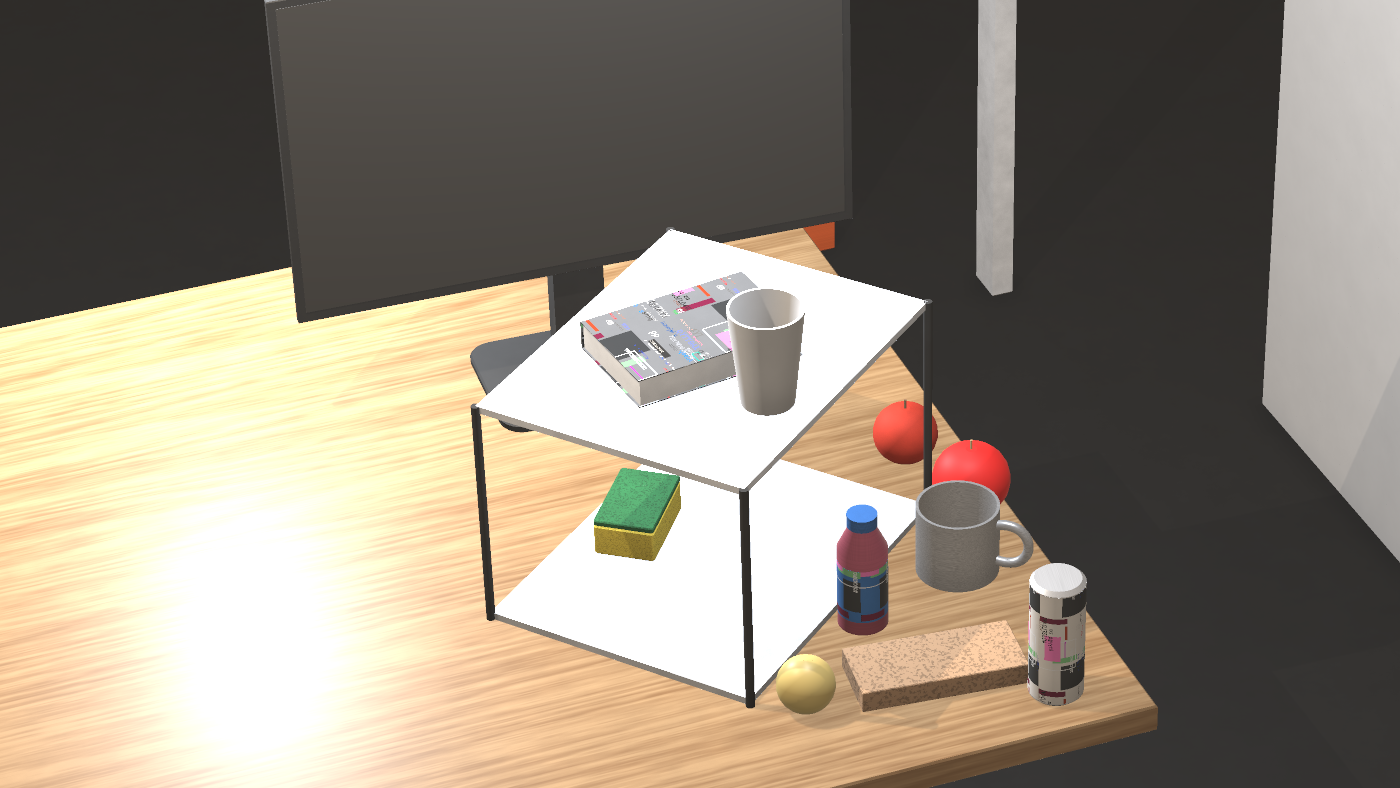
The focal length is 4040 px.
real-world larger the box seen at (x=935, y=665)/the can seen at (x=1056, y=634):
box
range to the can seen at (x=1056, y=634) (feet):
12.3
